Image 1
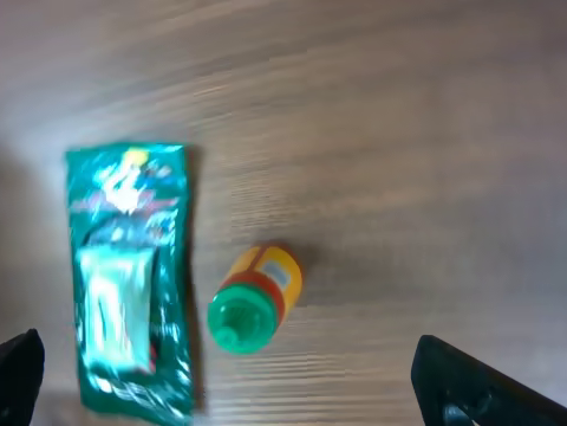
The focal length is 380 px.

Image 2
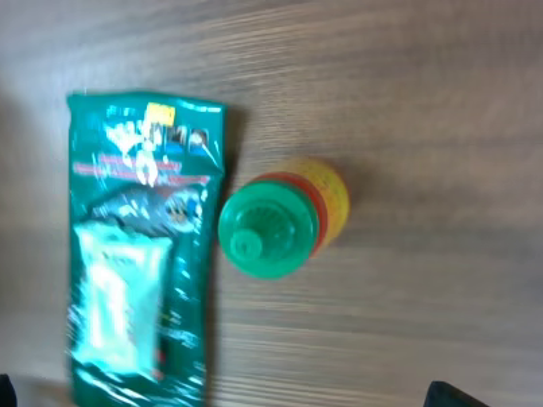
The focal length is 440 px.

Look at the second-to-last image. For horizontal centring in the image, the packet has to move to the right.
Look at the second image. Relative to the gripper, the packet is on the left.
